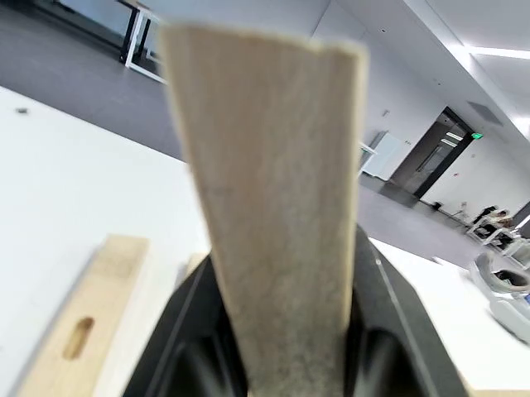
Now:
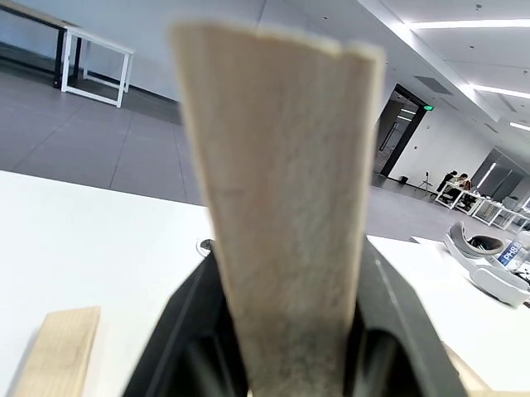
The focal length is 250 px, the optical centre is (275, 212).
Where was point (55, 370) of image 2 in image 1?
[112, 276]
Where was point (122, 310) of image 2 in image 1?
[165, 248]
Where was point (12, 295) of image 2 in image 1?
[82, 215]
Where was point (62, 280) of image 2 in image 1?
[122, 214]
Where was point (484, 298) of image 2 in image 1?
[499, 330]
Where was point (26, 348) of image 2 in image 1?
[90, 255]
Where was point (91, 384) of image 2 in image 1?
[137, 294]
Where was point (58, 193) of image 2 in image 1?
[123, 146]
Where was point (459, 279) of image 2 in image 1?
[477, 307]
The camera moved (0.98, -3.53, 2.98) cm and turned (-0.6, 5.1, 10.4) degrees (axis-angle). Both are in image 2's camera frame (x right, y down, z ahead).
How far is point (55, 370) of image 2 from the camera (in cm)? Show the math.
Match in image 1: (112, 276)
Lens distortion: small
Without the rotation = (112, 276) rotated by (0.6, -5.1, -10.4) degrees = (94, 309)
Parallax in y = 309 − 370 = -61 px
Pixels from centre = 309 − 212 = 97 px
Depth = (focal length × move down − pixels from centre × move ahead) / parallax = (250 × (-3.53) − 97 × 2.98) / (-61) = (-882.5 − 289.06) / (-61) = -1171.56 / (-61) = 19.2 cm
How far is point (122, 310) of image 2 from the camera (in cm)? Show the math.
Match in image 1: (165, 248)
Lens distortion: small
Without the rotation = (165, 248) rotated by (0.6, -5.1, -10.4) degrees = (146, 269)
Parallax in y = 269 − 310 = -41 px
Pixels from centre = 269 − 212 = 57 px
Depth = (focal length × move down − pixels from centre × move ahead) / parallax = (250 × (-3.53) − 57 × 2.98) / (-41) = (-882.5 − 169.86) / (-41) = -1052.36 / (-41) = 25.7 cm
